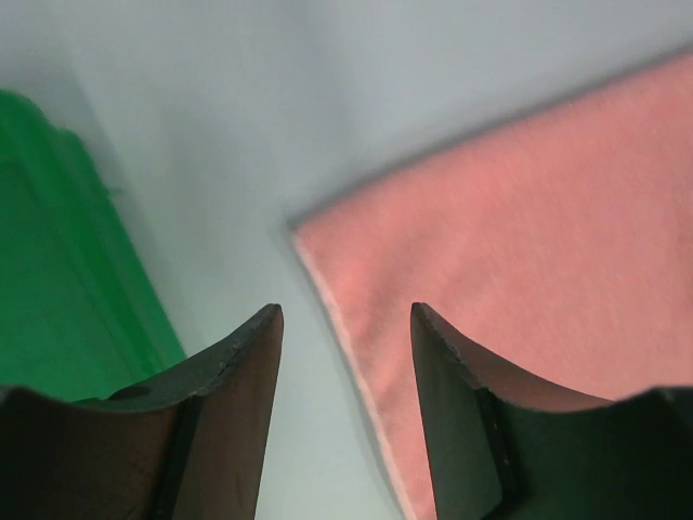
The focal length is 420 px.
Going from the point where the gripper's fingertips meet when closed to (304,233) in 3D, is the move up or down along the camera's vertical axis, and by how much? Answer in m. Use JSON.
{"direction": "up", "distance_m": 0.034}

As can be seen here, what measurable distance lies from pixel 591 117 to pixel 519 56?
5.3cm

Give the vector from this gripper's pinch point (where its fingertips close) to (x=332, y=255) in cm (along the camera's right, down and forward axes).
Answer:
(-0.8, -2.2, 8.6)

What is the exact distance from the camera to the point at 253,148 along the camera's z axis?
0.713 ft

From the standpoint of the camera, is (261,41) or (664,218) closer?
(261,41)

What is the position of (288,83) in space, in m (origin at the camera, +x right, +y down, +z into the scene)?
(-0.031, -0.089, 0.210)

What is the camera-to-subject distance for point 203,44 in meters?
0.20

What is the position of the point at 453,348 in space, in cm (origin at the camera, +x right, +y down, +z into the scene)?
(2.5, 2.0, 10.1)

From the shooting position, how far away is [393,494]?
0.30m

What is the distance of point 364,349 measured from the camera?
25.4cm

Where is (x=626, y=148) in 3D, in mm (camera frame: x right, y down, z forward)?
(155, -64, 235)

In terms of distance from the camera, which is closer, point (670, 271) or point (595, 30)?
point (595, 30)

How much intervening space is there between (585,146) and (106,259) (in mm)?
254

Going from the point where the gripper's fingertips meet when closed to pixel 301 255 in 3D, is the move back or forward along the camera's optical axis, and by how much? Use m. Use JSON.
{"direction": "forward", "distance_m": 0.086}

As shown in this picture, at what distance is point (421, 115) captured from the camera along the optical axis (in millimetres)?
221

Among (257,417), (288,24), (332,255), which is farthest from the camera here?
(332,255)

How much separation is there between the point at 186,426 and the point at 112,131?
194 millimetres

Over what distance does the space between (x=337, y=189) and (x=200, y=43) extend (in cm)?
9.5

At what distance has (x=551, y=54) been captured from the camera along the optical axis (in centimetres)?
21.9

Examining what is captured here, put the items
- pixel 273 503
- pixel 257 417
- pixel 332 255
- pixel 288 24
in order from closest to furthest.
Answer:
pixel 257 417, pixel 288 24, pixel 332 255, pixel 273 503

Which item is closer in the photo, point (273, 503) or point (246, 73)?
point (246, 73)

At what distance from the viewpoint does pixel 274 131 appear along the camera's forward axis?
21.6 cm

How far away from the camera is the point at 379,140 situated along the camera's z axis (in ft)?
0.73

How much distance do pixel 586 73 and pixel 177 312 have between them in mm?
259

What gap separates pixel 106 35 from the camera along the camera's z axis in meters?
0.20

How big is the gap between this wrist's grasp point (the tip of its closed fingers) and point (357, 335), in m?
0.10

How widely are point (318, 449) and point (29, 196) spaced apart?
0.720ft
